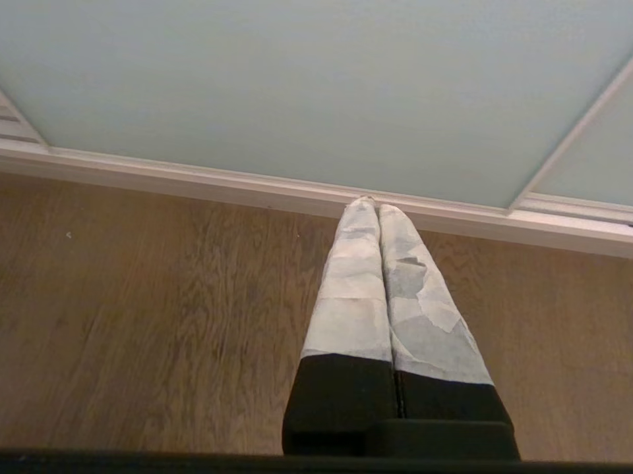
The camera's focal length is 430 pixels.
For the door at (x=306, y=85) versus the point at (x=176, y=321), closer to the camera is the door at (x=306, y=85).
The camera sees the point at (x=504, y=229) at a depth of seventy-eight centimetres.
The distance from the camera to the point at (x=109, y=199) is eighty-three centimetres.
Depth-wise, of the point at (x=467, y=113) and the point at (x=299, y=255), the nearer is the point at (x=467, y=113).
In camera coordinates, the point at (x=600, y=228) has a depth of seventy-three centimetres.
